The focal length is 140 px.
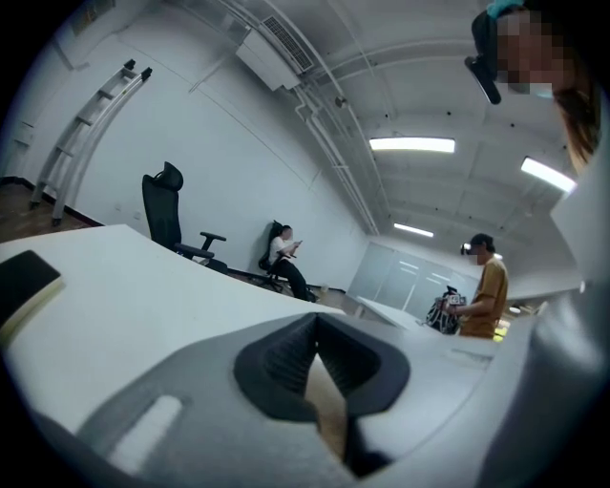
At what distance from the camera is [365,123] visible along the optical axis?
6.468 feet

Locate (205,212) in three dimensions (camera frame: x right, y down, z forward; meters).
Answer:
(-1.238, -0.387, 1.576)

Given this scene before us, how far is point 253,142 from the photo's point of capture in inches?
65.81

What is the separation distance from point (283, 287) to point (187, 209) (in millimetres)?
1803

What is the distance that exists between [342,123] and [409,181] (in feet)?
7.054

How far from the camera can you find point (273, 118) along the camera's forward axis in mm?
1707

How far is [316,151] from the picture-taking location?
2445 mm

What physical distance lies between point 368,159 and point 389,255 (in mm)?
3147

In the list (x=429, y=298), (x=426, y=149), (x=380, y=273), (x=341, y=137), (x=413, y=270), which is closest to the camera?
(x=426, y=149)

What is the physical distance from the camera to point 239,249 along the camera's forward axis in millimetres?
2035

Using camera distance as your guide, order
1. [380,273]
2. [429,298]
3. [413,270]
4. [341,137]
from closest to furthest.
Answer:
[341,137]
[429,298]
[413,270]
[380,273]

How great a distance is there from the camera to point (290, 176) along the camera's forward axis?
7.405 feet

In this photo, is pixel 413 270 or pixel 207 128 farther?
pixel 413 270

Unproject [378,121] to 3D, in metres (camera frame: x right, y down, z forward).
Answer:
(1.224, -2.076, 1.802)

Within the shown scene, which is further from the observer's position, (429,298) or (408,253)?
(408,253)

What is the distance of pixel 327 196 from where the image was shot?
118.25 inches

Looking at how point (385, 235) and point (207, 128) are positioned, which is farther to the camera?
point (385, 235)

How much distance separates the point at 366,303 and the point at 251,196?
191.2cm

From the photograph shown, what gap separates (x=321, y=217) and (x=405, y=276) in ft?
10.713

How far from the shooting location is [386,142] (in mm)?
1488

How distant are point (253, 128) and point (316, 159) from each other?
130.2 centimetres

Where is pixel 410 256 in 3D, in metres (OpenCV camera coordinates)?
(3.335, 0.410, 3.931)

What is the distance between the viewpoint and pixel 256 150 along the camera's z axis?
174.3cm
